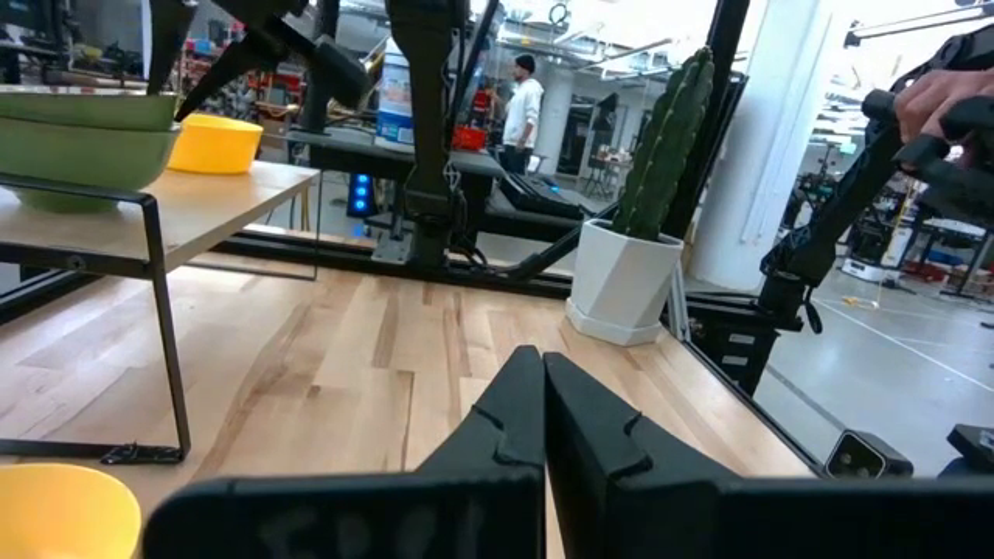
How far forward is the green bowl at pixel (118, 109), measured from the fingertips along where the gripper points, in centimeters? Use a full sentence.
Ignoring sideways offset, the green bowl at pixel (118, 109) is ahead of the fingertips along the gripper's axis by 22.9 cm.
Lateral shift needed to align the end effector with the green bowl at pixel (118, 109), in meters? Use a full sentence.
Centering the tool tip on the green bowl at pixel (118, 109) calls for a sideways translation of 0.248 m to the left.
